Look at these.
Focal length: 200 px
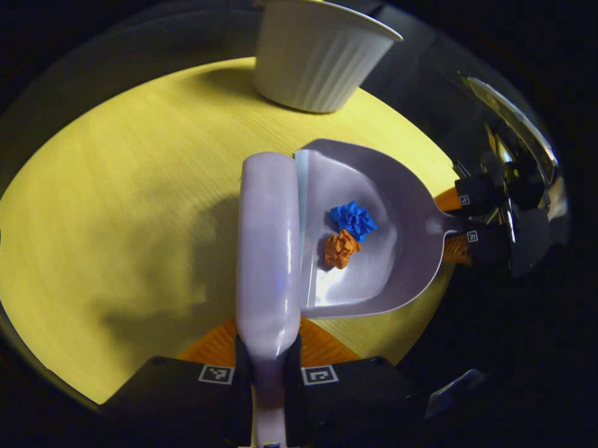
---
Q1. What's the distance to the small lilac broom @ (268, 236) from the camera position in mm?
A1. 112 millimeters

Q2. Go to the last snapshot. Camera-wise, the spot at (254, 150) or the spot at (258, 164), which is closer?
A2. The spot at (258, 164)

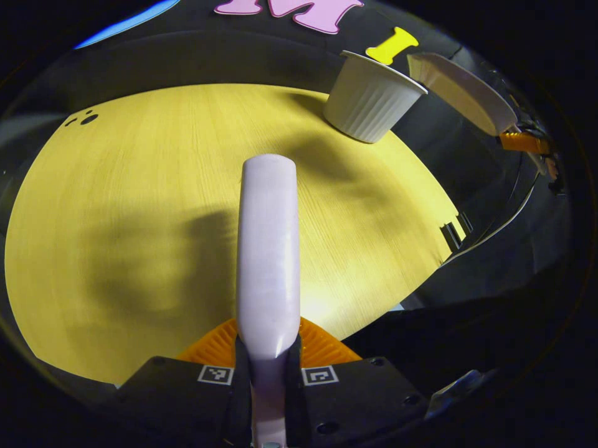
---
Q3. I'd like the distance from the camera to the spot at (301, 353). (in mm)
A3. 88 millimeters

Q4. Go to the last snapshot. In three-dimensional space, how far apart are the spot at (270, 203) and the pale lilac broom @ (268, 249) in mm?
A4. 33 millimeters

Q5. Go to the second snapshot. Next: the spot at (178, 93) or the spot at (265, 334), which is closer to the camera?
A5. The spot at (265, 334)

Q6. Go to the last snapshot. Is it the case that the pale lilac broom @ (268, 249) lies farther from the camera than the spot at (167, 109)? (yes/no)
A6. No

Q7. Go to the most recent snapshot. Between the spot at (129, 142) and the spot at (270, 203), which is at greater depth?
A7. The spot at (129, 142)

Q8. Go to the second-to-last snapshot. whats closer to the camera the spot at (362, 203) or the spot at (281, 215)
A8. The spot at (281, 215)

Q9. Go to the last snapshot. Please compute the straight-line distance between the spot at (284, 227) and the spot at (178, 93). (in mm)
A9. 395 millimeters

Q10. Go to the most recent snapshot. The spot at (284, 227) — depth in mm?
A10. 120 millimeters

